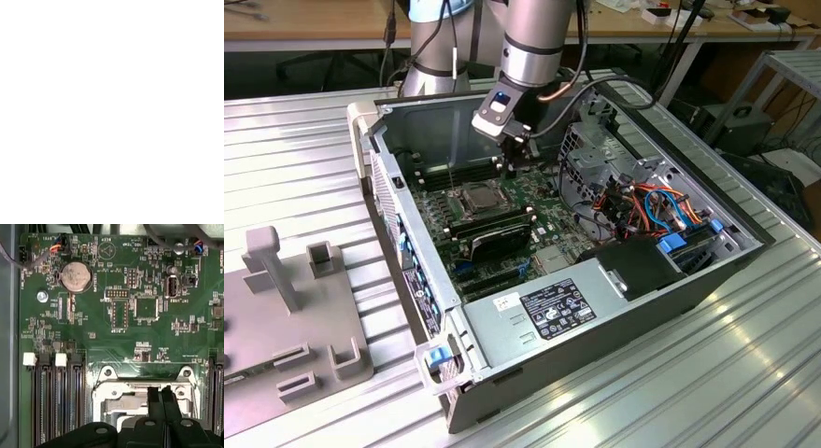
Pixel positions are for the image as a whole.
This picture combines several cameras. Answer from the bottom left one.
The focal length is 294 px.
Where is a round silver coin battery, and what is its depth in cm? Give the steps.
Position in the image: (74, 276)
Edges: (64, 265), (88, 288)
Size in pixels = sqrt((88 - 64)^2 + (288 - 265)^2) = 33 px
True size ≈ 2.3 cm
Distance = focal length * true size / size in pixels = 294 * 2.3 / 33 = 20.5 cm
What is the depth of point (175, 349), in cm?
21.2
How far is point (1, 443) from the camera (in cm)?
18.6
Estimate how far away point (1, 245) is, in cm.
16.9
